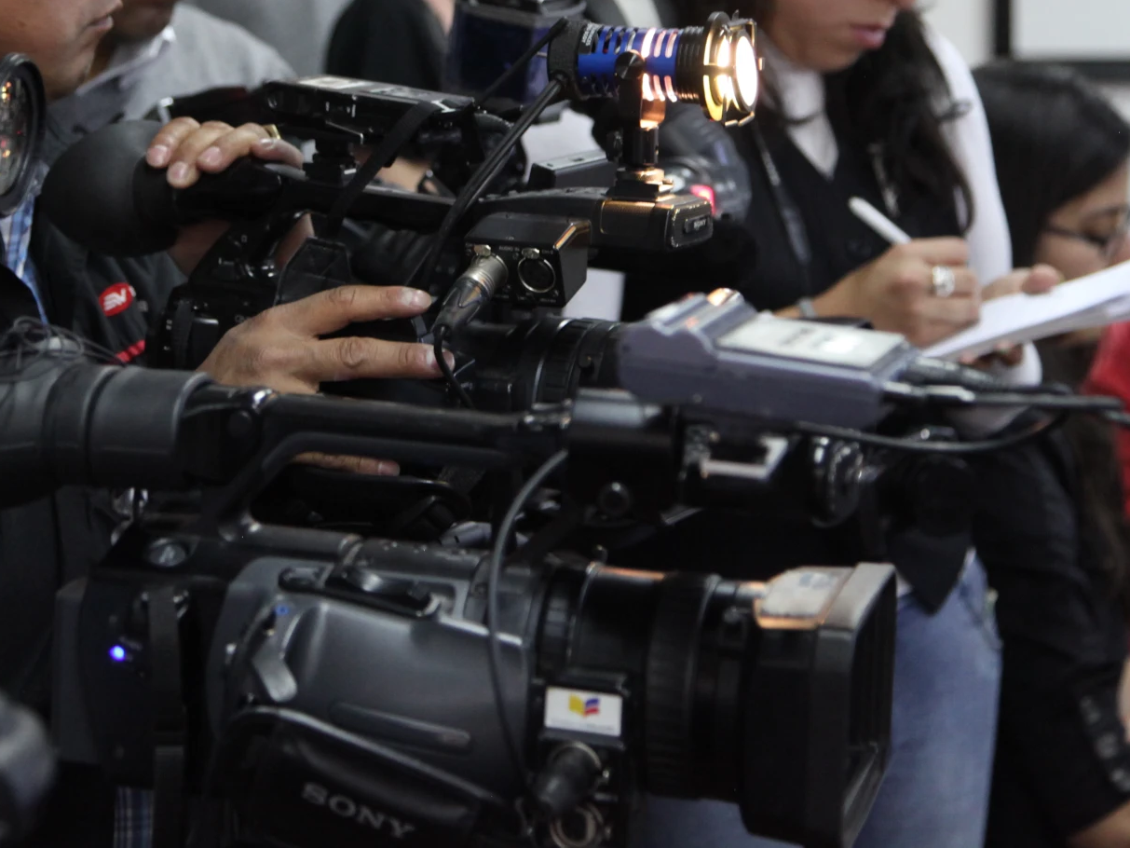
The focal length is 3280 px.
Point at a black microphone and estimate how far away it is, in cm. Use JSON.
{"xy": [142, 194], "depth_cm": 169.9}
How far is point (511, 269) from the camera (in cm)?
156.7
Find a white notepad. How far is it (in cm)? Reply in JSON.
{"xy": [1064, 307], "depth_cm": 211.7}
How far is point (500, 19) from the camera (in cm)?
175.3
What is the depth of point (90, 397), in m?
1.410
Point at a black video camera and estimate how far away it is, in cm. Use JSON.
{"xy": [433, 225], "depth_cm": 161.0}
